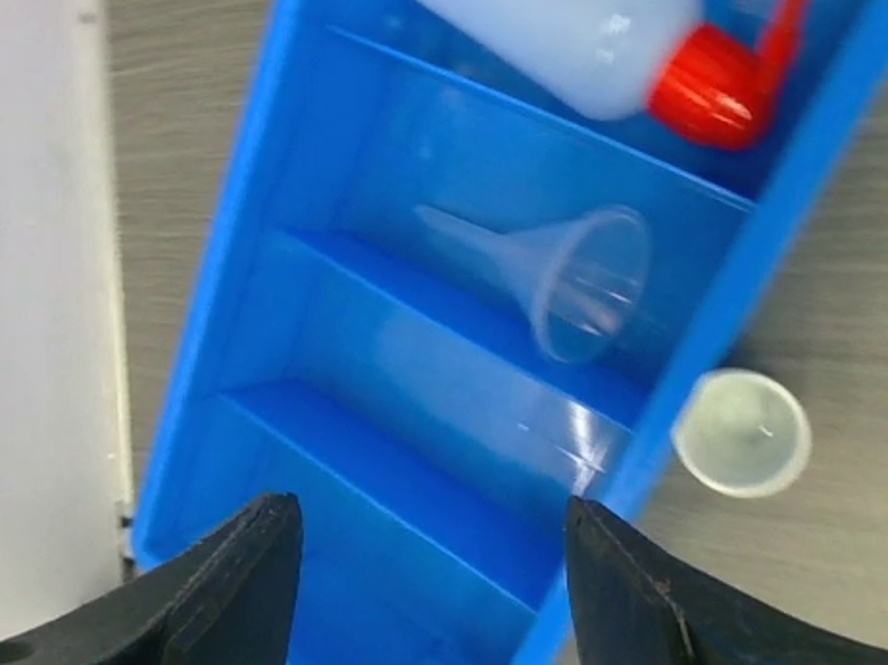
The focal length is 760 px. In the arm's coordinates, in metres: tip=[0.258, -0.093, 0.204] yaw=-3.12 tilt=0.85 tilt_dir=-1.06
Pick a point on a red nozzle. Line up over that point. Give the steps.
Red nozzle: pixel (717, 91)
Where the gripper would land: (613, 419)
Offset right in the picture ≈ 0.029 m
Offset up in the picture ≈ 0.110 m
Picture right, in the arm's axes = (cos(yaw), sin(yaw)) = (cos(-3.12), sin(-3.12)) = (-1.000, -0.022)
Picture up, in the arm's axes = (-sin(yaw), cos(yaw)) = (0.022, -1.000)
Move = offset right · picture right + offset up · picture up = 0.029 · (-1.000, -0.022) + 0.110 · (0.022, -1.000) = (-0.027, -0.111) m
Target = tip + move = (0.258, -0.093) + (-0.027, -0.111) = (0.231, -0.204) m
Length of the move = √((-0.027)² + (-0.111)²) = 0.114 m
Lined up before moving (within 0.02 m)? 0.114 ≥ 0.02, so no
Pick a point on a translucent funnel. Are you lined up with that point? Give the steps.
Translucent funnel: pixel (589, 277)
Where the gripper would land: (613, 419)
Offset right in the picture ≈ -0.024 m
Offset up in the picture ≈ 0.052 m
Picture right, in the arm's axes = (cos(yaw), sin(yaw)) = (cos(-3.12), sin(-3.12)) = (-1.000, -0.022)
Picture up, in the arm's axes = (-sin(yaw), cos(yaw)) = (0.022, -1.000)
Move = offset right · picture right + offset up · picture up = -0.024 · (-1.000, -0.022) + 0.052 · (0.022, -1.000) = (0.025, -0.051) m
Target = tip + move = (0.258, -0.093) + (0.025, -0.051) = (0.283, -0.144) m
Length of the move = √(0.025² + (-0.051)²) = 0.057 m
Lined up (within 0.02 m)? 0.057 ≥ 0.02, so no
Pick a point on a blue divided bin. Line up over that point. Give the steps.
Blue divided bin: pixel (358, 379)
Where the gripper would land: (613, 419)
Offset right in the picture ≈ -0.146 m
Offset up in the picture ≈ 0.003 m
Picture right, in the arm's axes = (cos(yaw), sin(yaw)) = (cos(-3.12), sin(-3.12)) = (-1.000, -0.022)
Picture up, in the arm's axes = (-sin(yaw), cos(yaw)) = (0.022, -1.000)
Move = offset right · picture right + offset up · picture up = -0.146 · (-1.000, -0.022) + 0.003 · (0.022, -1.000) = (0.146, 0.000) m
Target = tip + move = (0.258, -0.093) + (0.146, 0.000) = (0.404, -0.093) m
Length of the move = √(0.146² + 0.000²) = 0.146 m
Lined up before moving (within 0.02 m)? 0.146 ≥ 0.02, so no
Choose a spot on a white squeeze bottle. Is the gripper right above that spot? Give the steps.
White squeeze bottle: pixel (602, 27)
Where the gripper would land: (613, 419)
Offset right in the picture ≈ -0.008 m
Offset up in the picture ≈ 0.132 m
Picture right, in the arm's axes = (cos(yaw), sin(yaw)) = (cos(-3.12), sin(-3.12)) = (-1.000, -0.022)
Picture up, in the arm's axes = (-sin(yaw), cos(yaw)) = (0.022, -1.000)
Move = offset right · picture right + offset up · picture up = -0.008 · (-1.000, -0.022) + 0.132 · (0.022, -1.000) = (0.011, -0.132) m
Target = tip + move = (0.258, -0.093) + (0.011, -0.132) = (0.269, -0.225) m
Length of the move = √(0.011² + (-0.132)²) = 0.132 m
Lined up (within 0.02 m)? 0.132 ≥ 0.02, so no
